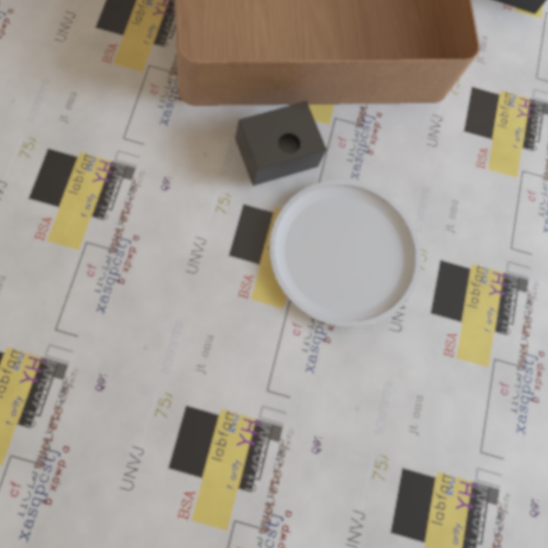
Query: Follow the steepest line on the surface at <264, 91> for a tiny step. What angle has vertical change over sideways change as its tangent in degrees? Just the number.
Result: 90
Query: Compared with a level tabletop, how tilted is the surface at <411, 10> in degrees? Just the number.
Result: 0
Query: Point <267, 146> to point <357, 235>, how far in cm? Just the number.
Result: 12.0
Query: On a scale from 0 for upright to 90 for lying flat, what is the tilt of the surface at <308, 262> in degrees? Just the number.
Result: 90
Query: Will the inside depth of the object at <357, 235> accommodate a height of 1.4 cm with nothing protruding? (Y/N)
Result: N.
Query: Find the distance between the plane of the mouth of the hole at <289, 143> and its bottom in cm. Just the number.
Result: 1.2
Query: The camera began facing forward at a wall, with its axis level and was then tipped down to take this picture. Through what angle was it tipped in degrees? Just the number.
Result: 73
